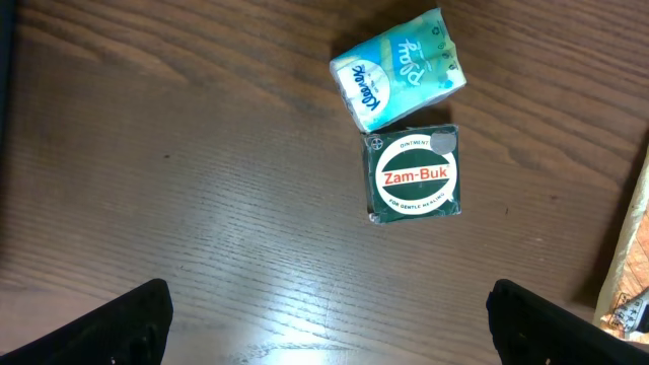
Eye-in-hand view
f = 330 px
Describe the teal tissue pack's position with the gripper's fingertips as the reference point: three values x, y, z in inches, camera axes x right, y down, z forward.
1.7, -4.0, 4.2
